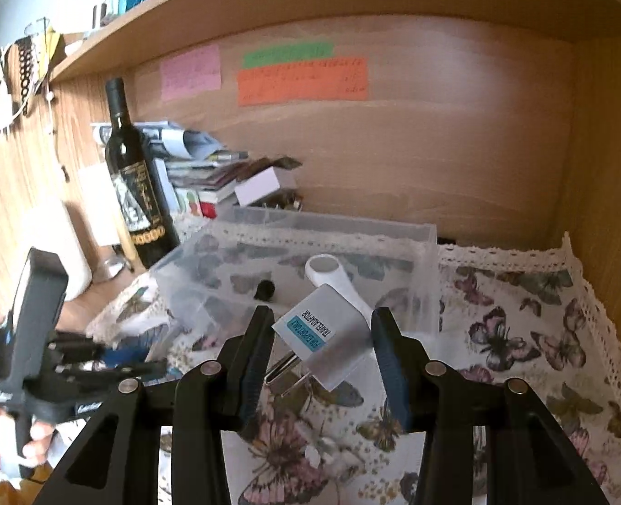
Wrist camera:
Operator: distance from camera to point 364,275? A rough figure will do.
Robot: Approximately 33cm.
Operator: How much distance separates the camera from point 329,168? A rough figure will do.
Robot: Approximately 42cm.
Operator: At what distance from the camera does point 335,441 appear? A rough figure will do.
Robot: Approximately 17cm.
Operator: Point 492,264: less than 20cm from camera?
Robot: No.
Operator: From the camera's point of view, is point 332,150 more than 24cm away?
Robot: Yes.
